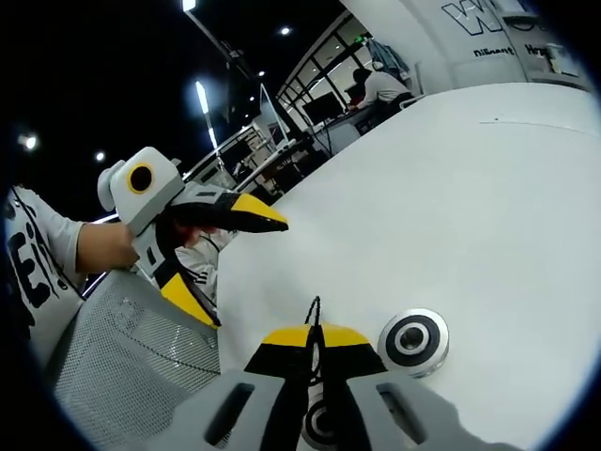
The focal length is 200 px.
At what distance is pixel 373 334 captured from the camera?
12.1 centimetres

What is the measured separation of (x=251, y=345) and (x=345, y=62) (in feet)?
13.32

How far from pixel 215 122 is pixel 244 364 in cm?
476.4

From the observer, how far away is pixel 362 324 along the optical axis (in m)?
0.13

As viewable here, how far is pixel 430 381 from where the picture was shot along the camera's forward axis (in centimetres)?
7.1

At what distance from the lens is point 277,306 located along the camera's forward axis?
20.8 cm

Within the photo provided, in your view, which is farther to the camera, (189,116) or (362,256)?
(189,116)

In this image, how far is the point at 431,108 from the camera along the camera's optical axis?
488 mm

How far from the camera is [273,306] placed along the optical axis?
210 mm

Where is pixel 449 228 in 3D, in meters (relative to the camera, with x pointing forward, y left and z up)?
(0.146, -0.126, 0.002)

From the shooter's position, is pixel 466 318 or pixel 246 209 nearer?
pixel 466 318

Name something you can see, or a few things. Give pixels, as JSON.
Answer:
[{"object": "thin black rubber ring", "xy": [315, 308]}]

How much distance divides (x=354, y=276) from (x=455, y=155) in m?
0.24

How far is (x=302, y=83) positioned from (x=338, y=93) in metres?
1.03

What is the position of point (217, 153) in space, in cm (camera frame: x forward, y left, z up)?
(426.6, 226.9, 190.1)

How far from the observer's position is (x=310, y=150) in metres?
0.81

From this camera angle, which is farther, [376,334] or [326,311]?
[326,311]

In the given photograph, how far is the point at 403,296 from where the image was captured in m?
0.13
